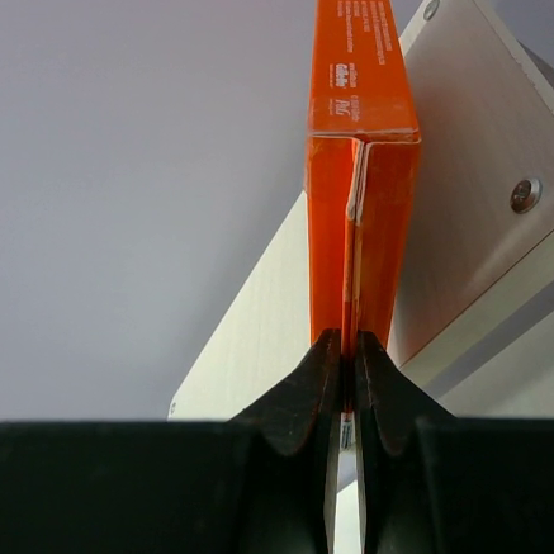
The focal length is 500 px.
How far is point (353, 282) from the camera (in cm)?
12.8
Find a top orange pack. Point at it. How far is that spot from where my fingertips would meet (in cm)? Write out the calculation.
Where the fingertips would meet: pixel (340, 332), depth ≈ 14.9 cm
Top orange pack: pixel (361, 119), depth ≈ 11.7 cm
Ahead = object depth - fingertip depth = 11.7 - 14.9 = -3.2 cm
Right of the fingertips ≈ 0.6 cm
Down from the fingertips ≈ -5.4 cm
Straight-line distance = √(ahead² + right² + down²) = √((-3.2)² + 0.6² + (-5.4)²) = 6.3 cm
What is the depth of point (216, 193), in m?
0.409
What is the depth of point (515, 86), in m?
0.173
